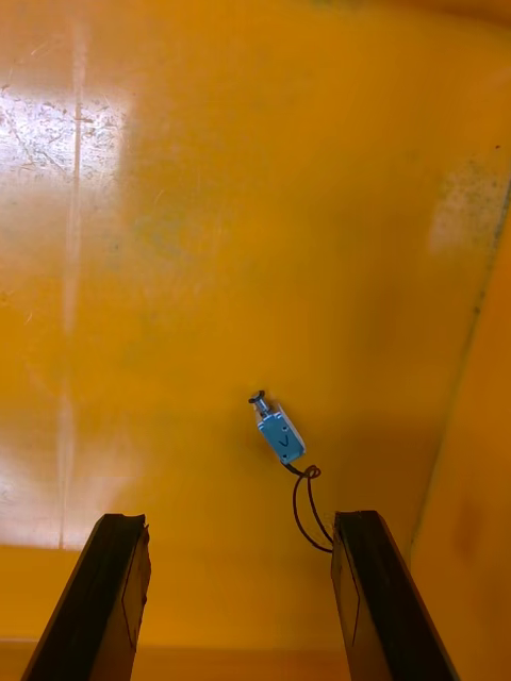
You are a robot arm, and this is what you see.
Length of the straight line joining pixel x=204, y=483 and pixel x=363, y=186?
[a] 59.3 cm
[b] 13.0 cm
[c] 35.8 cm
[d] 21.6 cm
[b] 13.0 cm
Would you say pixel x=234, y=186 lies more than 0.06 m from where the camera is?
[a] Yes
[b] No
[a] Yes
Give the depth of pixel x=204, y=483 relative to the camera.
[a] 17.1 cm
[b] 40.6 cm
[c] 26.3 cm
[a] 17.1 cm
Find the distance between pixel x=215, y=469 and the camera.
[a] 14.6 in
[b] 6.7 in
[b] 6.7 in
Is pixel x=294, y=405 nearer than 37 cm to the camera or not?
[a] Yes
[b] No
[a] Yes
